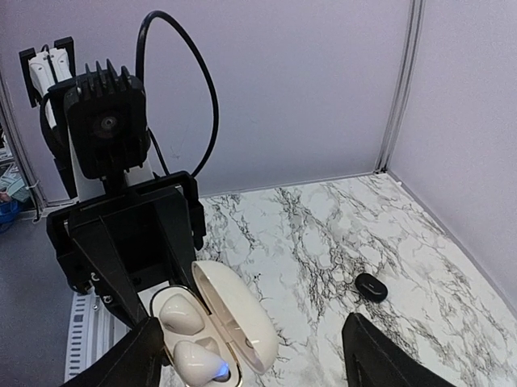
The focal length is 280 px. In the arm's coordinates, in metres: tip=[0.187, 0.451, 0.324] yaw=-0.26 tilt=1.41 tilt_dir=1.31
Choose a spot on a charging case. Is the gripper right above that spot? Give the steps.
Charging case: pixel (239, 326)
Going straight down, the gripper lands at: (254, 332)
Gap right in the picture ≈ -0.006 m
Gap up in the picture ≈ -0.002 m
Picture right, in the arm's axes = (cos(yaw), sin(yaw)) = (cos(-0.26), sin(-0.26)) = (0.966, -0.257)
Picture up, in the arm's axes = (-sin(yaw), cos(yaw)) = (0.257, 0.966)
Move = gap right * picture right + gap up * picture up = -0.006 * (0.966, -0.257) + (-0.002) * (0.257, 0.966) = (-0.006, 0.000) m
Target = tip + move = (0.187, 0.451) + (-0.006, 0.000) = (0.181, 0.451) m
Distance to move = sqrt((-0.006)^2 + 0.000^2) = 0.006 m
Lined up (within 0.02 m)? 0.006 < 0.02, so yes
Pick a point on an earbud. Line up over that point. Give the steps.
Earbud: pixel (180, 318)
Going straight down, the gripper lands at: (254, 332)
Gap right in the picture ≈ -0.028 m
Gap up in the picture ≈ 0.005 m
Picture right, in the arm's axes = (cos(yaw), sin(yaw)) = (cos(-0.26), sin(-0.26)) = (0.966, -0.257)
Picture up, in the arm's axes = (-sin(yaw), cos(yaw)) = (0.257, 0.966)
Move = gap right * picture right + gap up * picture up = -0.028 * (0.966, -0.257) + 0.005 * (0.257, 0.966) = (-0.026, 0.012) m
Target = tip + move = (0.187, 0.451) + (-0.026, 0.012) = (0.161, 0.463) m
Distance to move = sqrt((-0.026)^2 + 0.012^2) = 0.029 m
Lined up before moving (within 0.02 m)? 0.029 >= 0.02, so no
